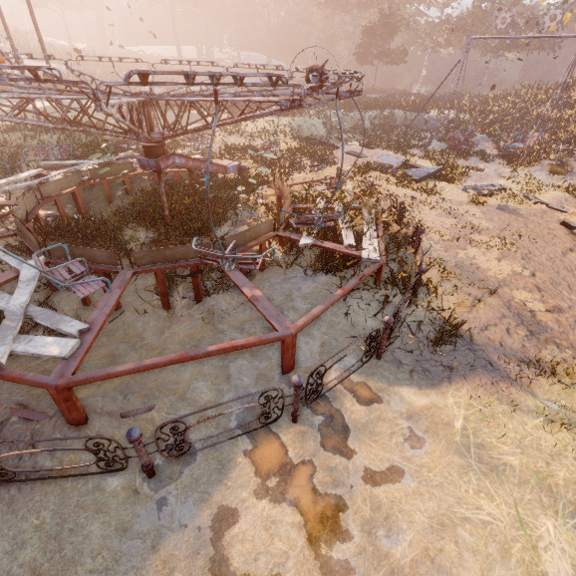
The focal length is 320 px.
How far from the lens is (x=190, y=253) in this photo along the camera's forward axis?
6.48 metres

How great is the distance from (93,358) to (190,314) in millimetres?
1912

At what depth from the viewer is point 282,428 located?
4.73 m

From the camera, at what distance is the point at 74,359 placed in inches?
176

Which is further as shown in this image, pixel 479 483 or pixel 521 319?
pixel 521 319

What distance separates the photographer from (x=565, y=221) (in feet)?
36.8

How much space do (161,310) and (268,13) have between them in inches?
3612

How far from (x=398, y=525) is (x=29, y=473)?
4.54 meters

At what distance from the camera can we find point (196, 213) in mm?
9482

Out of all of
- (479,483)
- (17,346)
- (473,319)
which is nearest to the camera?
(479,483)

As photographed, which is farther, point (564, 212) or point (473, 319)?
point (564, 212)

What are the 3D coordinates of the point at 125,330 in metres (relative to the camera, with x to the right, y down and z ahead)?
(-3.37, 0.86, 6.68)

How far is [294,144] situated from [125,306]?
13787 millimetres

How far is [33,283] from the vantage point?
18.3ft

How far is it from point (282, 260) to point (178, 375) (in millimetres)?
3826

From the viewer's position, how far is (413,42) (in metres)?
56.9

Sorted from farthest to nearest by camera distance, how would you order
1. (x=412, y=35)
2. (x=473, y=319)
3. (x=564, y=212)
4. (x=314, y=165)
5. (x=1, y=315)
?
1. (x=412, y=35)
2. (x=564, y=212)
3. (x=314, y=165)
4. (x=1, y=315)
5. (x=473, y=319)

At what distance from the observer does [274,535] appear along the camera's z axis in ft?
12.1

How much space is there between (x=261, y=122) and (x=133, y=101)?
1798 centimetres

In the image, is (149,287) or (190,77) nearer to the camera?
(190,77)

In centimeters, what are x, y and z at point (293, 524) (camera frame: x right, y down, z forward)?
(6, 273, 379)

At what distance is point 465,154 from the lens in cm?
1942

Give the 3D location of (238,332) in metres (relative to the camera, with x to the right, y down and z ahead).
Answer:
(-0.97, 0.86, 6.35)
